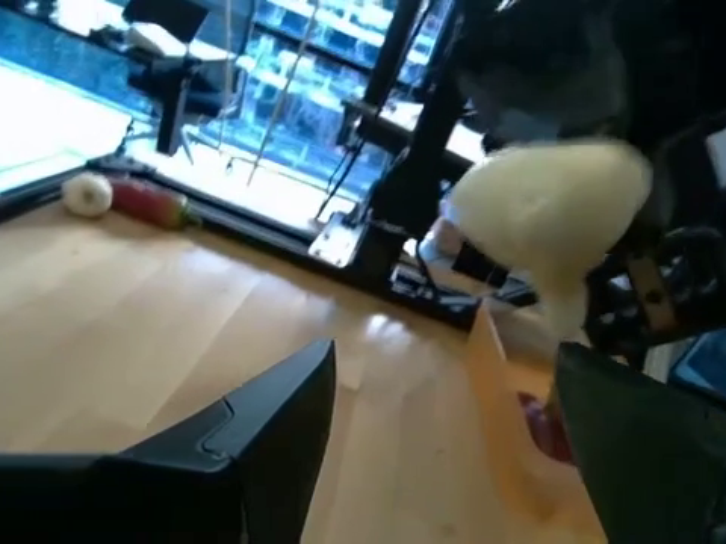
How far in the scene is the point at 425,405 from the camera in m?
0.47

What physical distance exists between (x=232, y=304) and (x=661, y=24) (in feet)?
1.45

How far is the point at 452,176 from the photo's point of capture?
560 mm

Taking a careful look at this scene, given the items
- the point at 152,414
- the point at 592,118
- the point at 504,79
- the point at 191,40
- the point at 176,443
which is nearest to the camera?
the point at 176,443

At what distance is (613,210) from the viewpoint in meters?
0.09

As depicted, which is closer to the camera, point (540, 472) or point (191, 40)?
point (540, 472)

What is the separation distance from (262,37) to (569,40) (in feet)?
11.08

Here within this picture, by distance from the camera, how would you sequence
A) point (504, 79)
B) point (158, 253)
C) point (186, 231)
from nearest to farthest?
1. point (504, 79)
2. point (158, 253)
3. point (186, 231)

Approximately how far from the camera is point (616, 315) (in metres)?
0.19

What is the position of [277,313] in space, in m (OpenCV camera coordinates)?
(-0.090, 0.044, 0.525)

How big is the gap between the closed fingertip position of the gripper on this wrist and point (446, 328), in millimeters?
525

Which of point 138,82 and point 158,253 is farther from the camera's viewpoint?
point 138,82

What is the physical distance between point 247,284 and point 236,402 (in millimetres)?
486

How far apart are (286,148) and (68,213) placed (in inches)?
116.02

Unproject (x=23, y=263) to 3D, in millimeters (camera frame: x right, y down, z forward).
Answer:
(-302, -7, 452)

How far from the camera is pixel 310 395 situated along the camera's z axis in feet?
0.28

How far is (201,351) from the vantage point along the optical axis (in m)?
0.43

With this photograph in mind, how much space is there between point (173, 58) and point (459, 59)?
1.90 meters

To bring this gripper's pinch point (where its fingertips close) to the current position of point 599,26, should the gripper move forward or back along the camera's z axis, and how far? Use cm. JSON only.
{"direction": "forward", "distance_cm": 2.3}

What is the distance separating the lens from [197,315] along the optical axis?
47.6 centimetres

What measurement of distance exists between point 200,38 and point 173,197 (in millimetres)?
1945

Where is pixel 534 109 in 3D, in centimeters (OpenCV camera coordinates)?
(4.3, -4.1, 12.1)

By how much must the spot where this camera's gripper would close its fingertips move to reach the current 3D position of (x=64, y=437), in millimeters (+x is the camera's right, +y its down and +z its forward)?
(-208, 86, 214)

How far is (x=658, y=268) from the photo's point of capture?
17.6 centimetres

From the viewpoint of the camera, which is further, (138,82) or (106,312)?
(138,82)

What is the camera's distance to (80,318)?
0.42 meters

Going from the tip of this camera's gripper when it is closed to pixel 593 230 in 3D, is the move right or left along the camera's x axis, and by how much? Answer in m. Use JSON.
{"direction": "right", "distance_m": 0.025}
